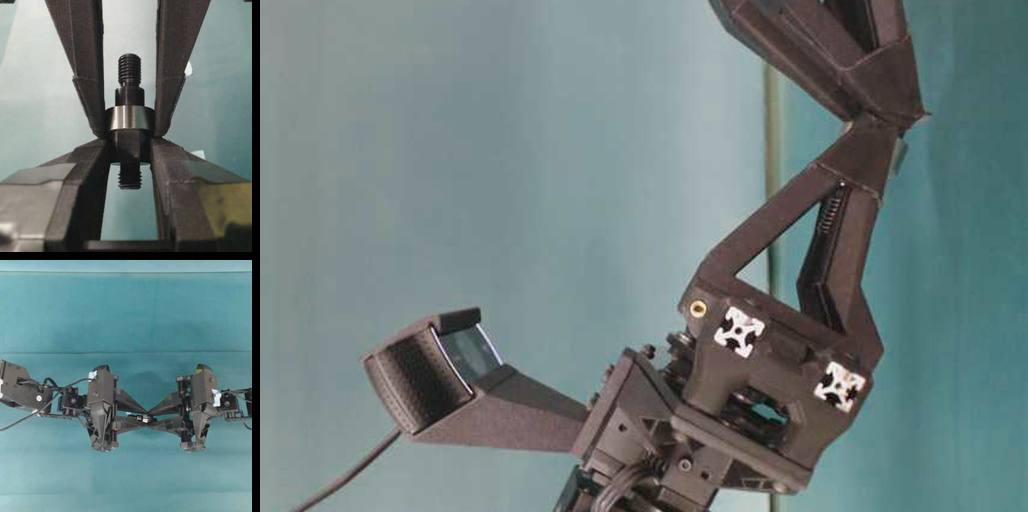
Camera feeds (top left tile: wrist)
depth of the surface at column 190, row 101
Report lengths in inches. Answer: Depth: 10.5 in.
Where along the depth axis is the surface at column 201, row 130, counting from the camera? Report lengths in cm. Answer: Looks like 25.0 cm.
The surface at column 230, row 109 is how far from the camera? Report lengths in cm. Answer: About 25.6 cm from the camera.
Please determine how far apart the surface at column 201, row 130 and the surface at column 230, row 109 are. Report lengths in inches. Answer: Around 1.2 in.
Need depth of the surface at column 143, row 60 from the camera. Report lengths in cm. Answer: Depth: 29.9 cm.
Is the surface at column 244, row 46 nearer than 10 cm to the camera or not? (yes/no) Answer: no
